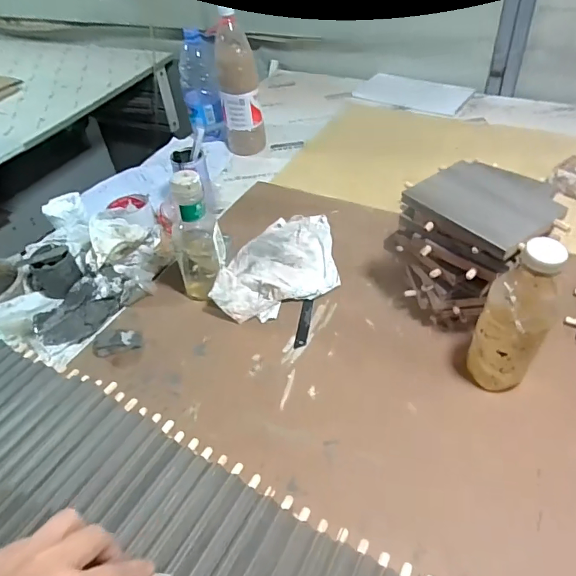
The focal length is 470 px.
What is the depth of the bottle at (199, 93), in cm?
109.3
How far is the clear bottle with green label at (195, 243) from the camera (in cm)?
68.0
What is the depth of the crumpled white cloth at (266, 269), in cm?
76.5
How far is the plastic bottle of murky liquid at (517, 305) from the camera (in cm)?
53.3
